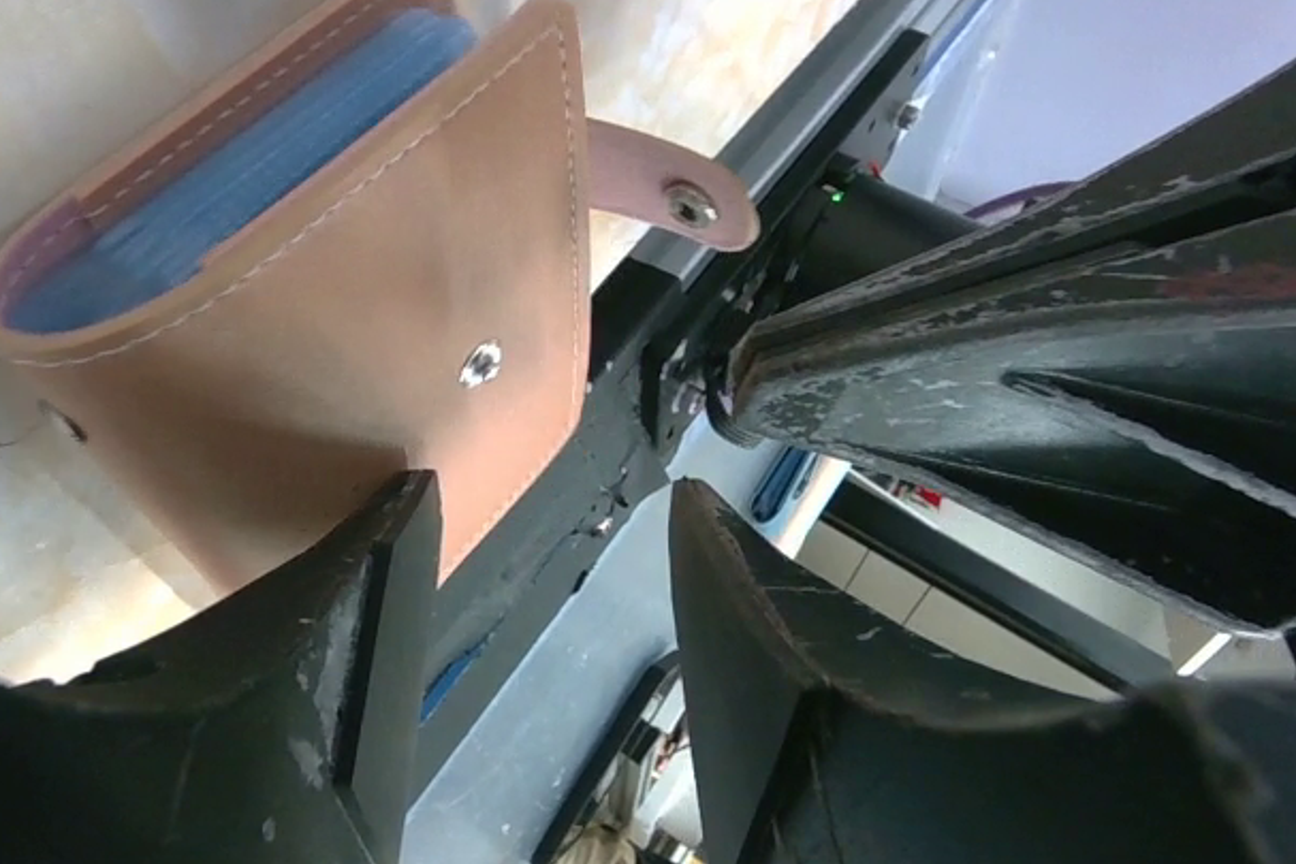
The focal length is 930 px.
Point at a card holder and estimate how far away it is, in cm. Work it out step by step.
Position in the image: (364, 344)
Opposite edges: (134, 498), (579, 64)
Size in pixels = sqrt((579 - 134)^2 + (498 - 64)^2) = 622 px
True size ≈ 7.7 cm
Depth = focal length * true size / size in pixels = 930 * 7.7 / 622 = 11.5 cm
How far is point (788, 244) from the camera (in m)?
0.328
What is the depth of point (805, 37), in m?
0.276
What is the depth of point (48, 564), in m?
0.124
